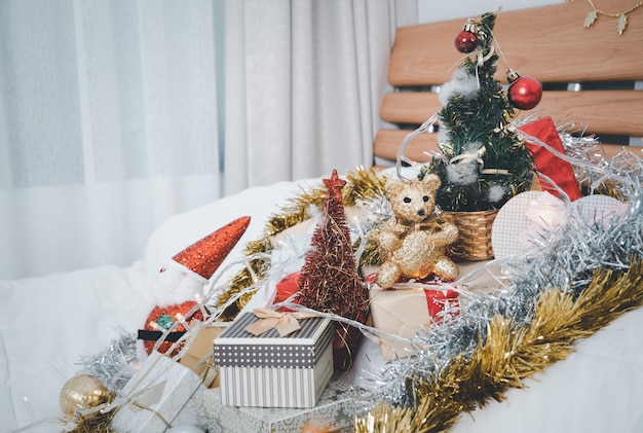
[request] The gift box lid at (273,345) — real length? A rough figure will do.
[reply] 0.2 meters
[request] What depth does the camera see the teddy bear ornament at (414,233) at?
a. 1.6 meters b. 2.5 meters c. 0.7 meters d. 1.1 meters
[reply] a
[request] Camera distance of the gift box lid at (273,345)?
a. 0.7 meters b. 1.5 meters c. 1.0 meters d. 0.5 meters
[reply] b
